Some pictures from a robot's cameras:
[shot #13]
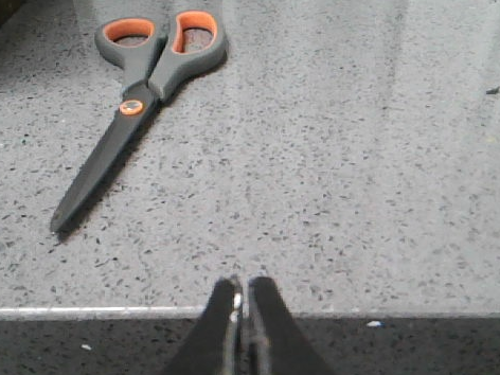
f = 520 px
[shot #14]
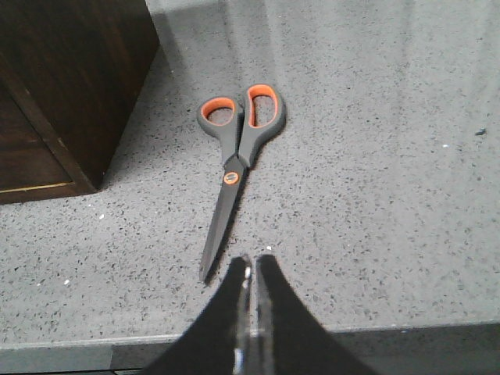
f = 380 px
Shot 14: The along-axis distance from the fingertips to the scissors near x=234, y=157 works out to 18.5 centimetres.
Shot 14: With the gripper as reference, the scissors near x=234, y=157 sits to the left.
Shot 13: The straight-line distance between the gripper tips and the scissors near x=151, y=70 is 19.2 centimetres.
